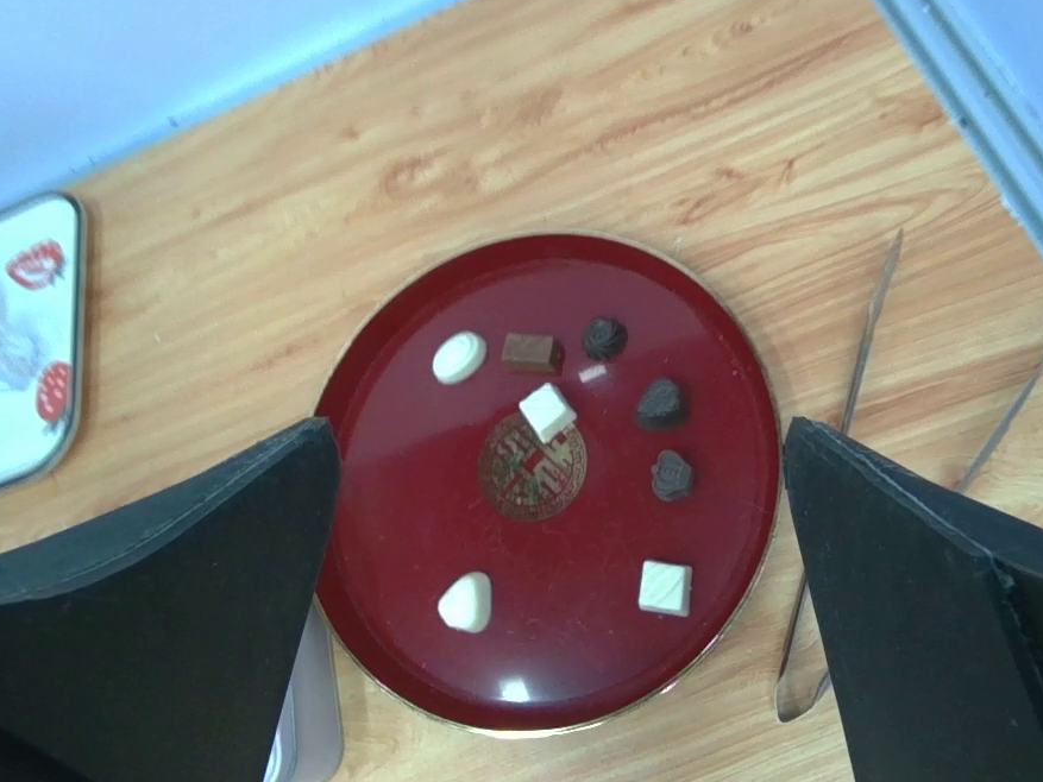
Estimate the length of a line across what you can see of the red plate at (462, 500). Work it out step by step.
True size ~ 29.7 cm
Edges: (546, 235), (549, 731)
Size in pixels = sqrt((549 - 546)**2 + (731 - 235)**2) = 496 px
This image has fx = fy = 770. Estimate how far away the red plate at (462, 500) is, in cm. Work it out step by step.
Depth = focal length * true size / size in pixels = 770 * 29.7 / 496 = 46.1 cm
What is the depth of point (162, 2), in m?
0.607
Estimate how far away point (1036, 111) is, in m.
0.476
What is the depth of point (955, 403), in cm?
42.4
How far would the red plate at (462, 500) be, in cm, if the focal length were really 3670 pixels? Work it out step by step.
Depth = focal length * true size / size in pixels = 3670 * 29.7 / 496 = 219.8 cm
